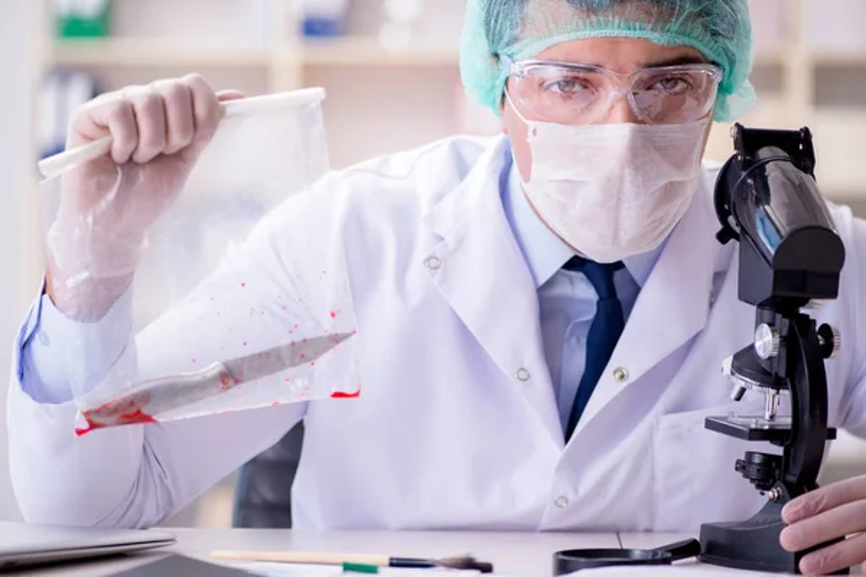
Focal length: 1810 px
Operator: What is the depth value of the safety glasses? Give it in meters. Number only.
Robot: 1.35
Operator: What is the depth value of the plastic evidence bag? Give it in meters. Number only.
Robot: 1.32
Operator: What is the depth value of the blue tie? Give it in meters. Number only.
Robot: 1.43
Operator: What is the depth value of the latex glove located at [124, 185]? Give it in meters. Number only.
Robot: 1.28
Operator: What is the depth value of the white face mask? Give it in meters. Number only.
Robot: 1.36
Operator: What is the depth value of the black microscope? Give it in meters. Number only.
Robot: 1.17
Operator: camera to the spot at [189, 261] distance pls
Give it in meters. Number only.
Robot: 1.32
